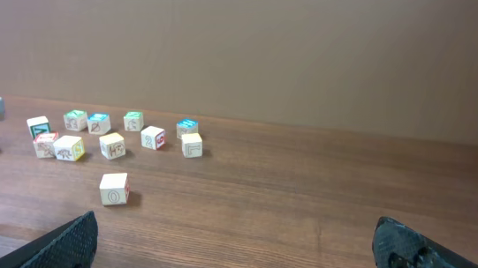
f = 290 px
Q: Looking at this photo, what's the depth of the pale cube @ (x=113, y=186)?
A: Around 0.359m
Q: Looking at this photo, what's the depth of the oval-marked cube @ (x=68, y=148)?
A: Around 0.446m
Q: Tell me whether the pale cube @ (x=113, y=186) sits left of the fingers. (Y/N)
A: Y
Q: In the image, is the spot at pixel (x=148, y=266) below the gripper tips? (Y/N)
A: Y
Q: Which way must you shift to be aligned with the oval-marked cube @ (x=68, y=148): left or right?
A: Left
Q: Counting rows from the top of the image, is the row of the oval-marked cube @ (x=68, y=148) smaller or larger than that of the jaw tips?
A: Smaller
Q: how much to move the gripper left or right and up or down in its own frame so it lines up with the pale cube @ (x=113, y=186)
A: 0.155m left / 0.148m down
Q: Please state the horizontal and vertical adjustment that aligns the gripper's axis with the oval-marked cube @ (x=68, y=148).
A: 0.264m left / 0.147m down
